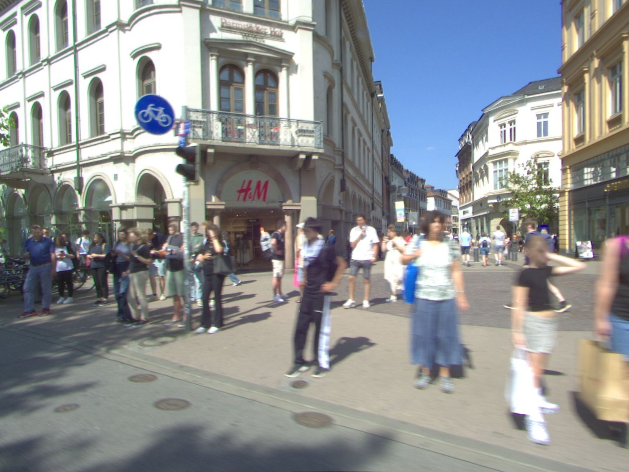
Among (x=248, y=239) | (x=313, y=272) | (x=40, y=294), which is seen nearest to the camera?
(x=313, y=272)

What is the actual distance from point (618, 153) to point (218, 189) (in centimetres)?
1767

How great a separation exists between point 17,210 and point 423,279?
2404 cm

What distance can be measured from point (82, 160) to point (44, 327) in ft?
37.6

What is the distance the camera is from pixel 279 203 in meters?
17.0

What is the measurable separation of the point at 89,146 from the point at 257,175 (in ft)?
23.0

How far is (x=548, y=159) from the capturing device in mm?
33788

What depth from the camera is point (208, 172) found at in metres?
13.9

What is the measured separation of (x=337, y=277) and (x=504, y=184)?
36.7m

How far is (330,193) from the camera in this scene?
17.7 meters

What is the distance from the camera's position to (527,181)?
3036 centimetres

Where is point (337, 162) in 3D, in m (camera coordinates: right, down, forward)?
(1.09, -3.32, 18.21)

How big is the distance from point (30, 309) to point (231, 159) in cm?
764

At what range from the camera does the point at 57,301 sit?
9.56 m

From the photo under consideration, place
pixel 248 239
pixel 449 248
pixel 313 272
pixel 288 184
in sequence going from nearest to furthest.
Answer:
pixel 449 248
pixel 313 272
pixel 288 184
pixel 248 239

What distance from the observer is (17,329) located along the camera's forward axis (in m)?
7.26

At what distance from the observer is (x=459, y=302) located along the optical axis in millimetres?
3551

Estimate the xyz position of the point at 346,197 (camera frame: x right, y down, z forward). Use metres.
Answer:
(1.82, -2.02, 21.28)

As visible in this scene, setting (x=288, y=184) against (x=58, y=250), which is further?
(x=288, y=184)

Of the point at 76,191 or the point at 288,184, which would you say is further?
the point at 76,191

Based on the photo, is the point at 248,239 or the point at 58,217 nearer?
the point at 58,217

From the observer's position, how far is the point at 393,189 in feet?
176

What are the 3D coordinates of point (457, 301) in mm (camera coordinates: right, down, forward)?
(1415, 627, 3729)
